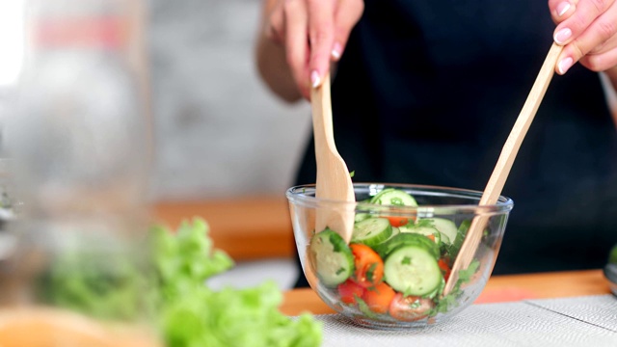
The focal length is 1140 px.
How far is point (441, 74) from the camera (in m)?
1.633
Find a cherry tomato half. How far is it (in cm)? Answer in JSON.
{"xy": [366, 265], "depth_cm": 101.8}
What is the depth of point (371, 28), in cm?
165.7
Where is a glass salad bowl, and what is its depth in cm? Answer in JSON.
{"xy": [396, 251], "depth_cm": 100.7}
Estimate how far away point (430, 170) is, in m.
1.620
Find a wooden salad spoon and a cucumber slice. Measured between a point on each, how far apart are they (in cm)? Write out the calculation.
Wooden salad spoon: pixel (503, 166), depth ≈ 110.6 cm
Cucumber slice: pixel (407, 241), depth ≈ 100.8 cm
Offset in the image plane ≈ 12.2 cm
Depth offset = 110.6 - 100.8 = 9.8 cm
Total distance = sqrt(offset in the image plane^2 + depth offset^2) = sqrt(12.2^2 + 9.8^2) = 15.6 cm
